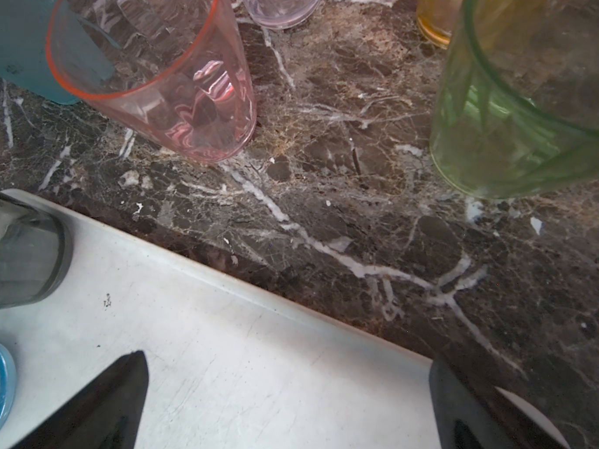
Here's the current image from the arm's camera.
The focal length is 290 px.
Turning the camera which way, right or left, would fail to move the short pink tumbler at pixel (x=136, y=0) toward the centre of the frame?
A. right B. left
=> A. right
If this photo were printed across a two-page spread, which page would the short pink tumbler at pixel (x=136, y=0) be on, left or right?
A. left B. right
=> A. left
